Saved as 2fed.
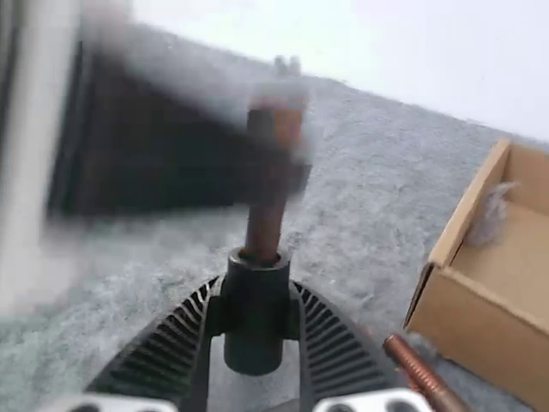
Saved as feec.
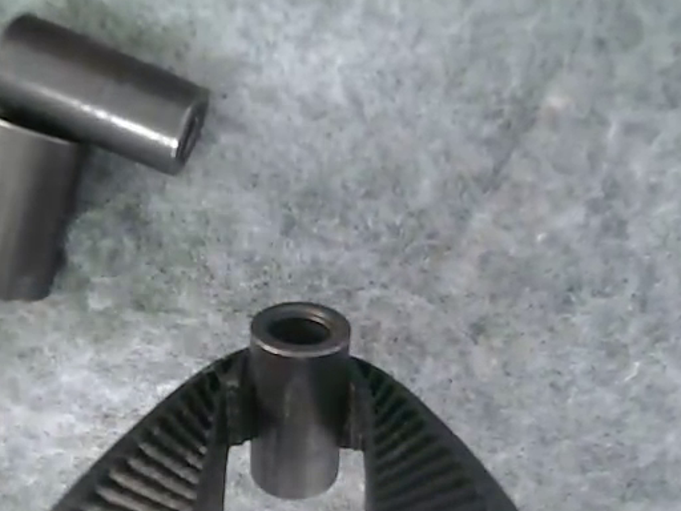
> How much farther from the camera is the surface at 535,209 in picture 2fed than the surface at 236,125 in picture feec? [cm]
15.1 cm
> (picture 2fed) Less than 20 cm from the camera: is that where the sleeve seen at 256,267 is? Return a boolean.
true
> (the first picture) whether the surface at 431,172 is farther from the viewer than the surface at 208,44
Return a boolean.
false
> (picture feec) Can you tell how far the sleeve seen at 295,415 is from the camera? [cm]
11.0 cm
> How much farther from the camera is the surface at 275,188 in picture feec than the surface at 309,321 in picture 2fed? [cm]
2.3 cm
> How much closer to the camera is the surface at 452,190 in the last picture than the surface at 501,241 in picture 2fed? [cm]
12.0 cm
